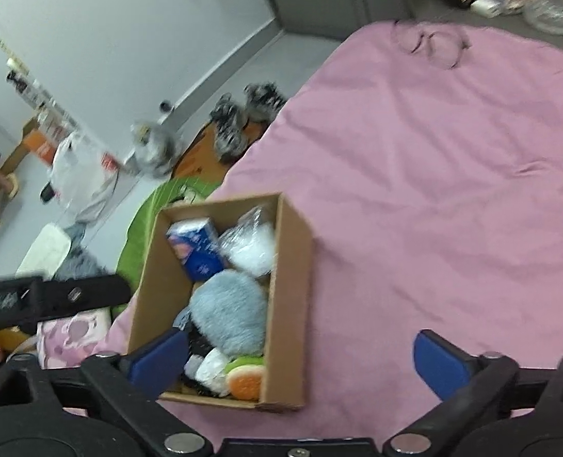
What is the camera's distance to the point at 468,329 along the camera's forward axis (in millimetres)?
313

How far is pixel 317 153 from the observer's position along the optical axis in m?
0.49

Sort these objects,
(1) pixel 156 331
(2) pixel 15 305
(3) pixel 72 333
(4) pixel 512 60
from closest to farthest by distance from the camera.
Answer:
(2) pixel 15 305 < (1) pixel 156 331 < (4) pixel 512 60 < (3) pixel 72 333

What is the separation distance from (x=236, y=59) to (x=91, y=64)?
0.62 m

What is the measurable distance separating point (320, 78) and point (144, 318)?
429mm

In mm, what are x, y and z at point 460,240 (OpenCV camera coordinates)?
(182, 11, 363)

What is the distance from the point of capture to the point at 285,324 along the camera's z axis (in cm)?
32.6

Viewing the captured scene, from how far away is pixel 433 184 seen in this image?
0.41m

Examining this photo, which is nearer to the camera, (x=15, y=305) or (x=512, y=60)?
(x=15, y=305)

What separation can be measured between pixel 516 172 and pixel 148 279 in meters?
0.42

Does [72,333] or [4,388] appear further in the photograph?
[72,333]

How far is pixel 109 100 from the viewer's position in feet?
4.04

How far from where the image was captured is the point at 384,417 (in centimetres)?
30.5

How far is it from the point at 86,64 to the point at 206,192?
626 millimetres

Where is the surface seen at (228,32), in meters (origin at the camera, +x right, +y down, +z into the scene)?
(-0.225, -0.808, 1.432)

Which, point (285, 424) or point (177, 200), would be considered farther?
point (177, 200)

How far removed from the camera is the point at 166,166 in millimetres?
1305

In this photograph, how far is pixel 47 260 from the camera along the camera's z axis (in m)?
1.35

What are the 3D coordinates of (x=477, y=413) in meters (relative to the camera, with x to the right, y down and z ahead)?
(0.038, 0.036, 0.062)

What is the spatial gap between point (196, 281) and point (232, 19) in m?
1.34

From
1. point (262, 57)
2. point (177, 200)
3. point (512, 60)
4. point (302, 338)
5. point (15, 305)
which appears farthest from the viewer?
point (262, 57)

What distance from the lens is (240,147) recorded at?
1205 mm

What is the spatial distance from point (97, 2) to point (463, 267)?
1306 mm
